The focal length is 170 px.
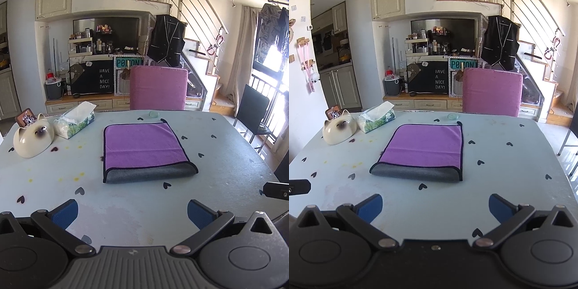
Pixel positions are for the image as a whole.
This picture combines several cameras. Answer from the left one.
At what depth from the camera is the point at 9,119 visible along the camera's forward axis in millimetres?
2069

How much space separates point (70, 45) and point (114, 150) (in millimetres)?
2062

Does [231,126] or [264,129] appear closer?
[231,126]

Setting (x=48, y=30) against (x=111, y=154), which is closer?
(x=111, y=154)

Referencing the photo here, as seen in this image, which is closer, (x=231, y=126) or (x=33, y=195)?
(x=33, y=195)

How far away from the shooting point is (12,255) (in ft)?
0.13

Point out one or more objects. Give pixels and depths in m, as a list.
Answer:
- tissue pack (75, 124): 0.603 m
- pink chair (158, 87): 2.022 m
- cream cat-faced bowl (33, 139): 0.487 m
- towel (146, 152): 0.583 m

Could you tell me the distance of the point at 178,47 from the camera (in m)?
1.87

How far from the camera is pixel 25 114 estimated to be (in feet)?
1.63

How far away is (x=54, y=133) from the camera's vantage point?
626 mm

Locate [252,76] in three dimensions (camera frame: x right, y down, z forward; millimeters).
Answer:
(1969, -1274, 2356)

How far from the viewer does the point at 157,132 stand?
0.69 metres

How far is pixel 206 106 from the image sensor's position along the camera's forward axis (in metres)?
2.61

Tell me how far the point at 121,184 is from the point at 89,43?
2.10 metres

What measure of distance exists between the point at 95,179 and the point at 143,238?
0.23 meters

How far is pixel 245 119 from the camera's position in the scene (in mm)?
1697

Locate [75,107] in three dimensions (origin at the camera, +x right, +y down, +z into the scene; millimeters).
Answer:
(-293, -165, 663)

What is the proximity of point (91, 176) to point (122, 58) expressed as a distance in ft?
6.17
